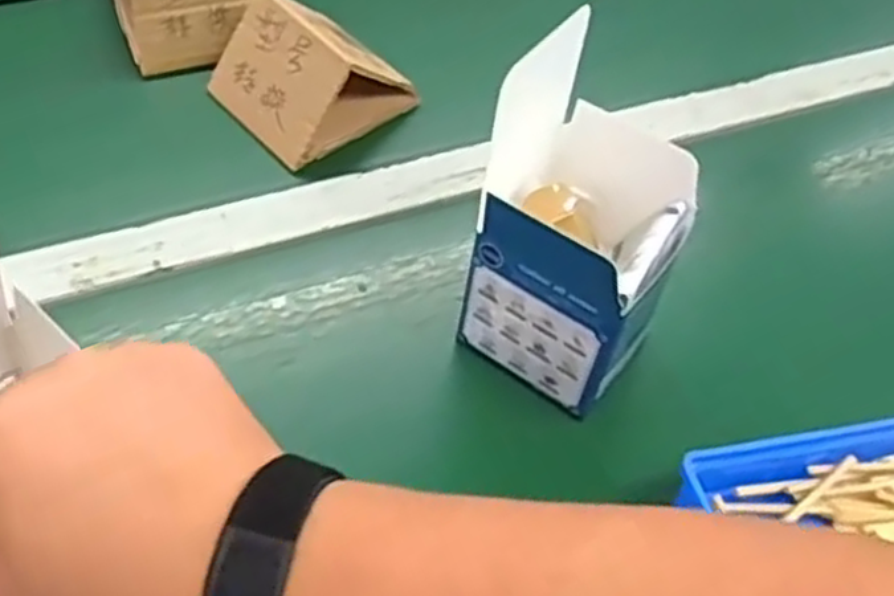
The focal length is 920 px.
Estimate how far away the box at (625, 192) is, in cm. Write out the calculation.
Endpoints: (590, 5), (523, 381)
Physical span ~ 19.7 cm
Span in pixels = sqrt((590 - 523)**2 + (381 - 5)**2) = 382 px
Depth = focal length * physical span / span in pixels = 920 * 19.7 / 382 = 47.4 cm
